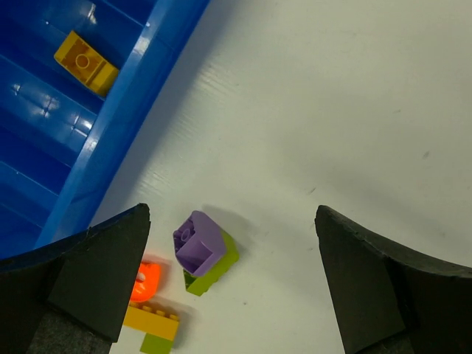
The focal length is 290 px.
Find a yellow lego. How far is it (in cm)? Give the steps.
Position in the image: (76, 55)
Edges: (76, 78), (97, 52)
Span in pixels = √((97 − 76)² + (78 − 52)²) = 33 px
Real span ≈ 3.1 cm
Depth = focal length × real span ÷ span in pixels = 290 × 3.1 ÷ 33 = 27.2 cm
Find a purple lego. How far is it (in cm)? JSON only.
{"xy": [199, 243], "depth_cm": 26.6}
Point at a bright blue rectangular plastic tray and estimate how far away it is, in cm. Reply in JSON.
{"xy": [66, 136], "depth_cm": 30.6}
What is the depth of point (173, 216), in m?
0.319
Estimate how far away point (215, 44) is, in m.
0.285
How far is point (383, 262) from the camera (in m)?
0.078
